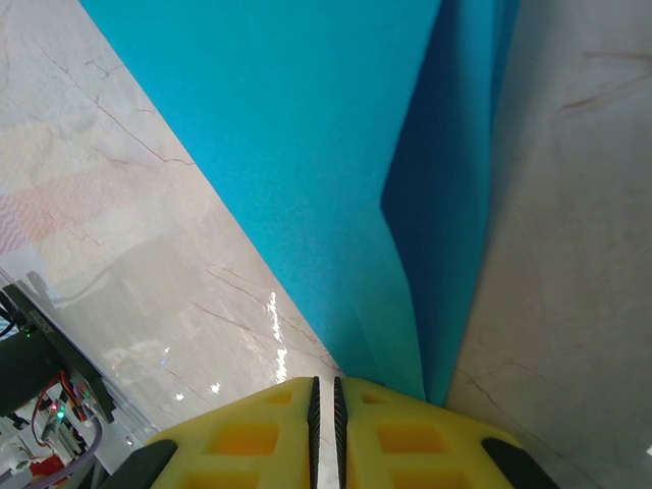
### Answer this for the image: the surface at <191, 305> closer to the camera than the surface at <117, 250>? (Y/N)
Y

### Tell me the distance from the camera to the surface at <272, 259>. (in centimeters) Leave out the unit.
8.7

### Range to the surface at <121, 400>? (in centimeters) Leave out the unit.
31.8

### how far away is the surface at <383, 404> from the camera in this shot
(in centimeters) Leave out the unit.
7.5

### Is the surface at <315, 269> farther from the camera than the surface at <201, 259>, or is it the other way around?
surface at <201, 259>

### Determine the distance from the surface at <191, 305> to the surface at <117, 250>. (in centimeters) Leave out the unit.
4.6

